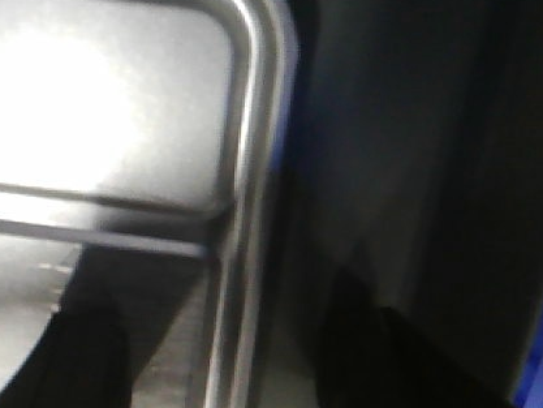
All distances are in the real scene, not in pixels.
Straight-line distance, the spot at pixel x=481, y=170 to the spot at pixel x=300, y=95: 0.03 meters.
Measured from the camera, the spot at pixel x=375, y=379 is 0.09 meters away.
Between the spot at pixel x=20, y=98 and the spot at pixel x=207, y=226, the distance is 0.04 meters.
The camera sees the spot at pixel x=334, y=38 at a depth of 0.11 meters.
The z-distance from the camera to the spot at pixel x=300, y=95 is 0.11 meters.
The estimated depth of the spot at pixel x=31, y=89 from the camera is 0.11 meters.
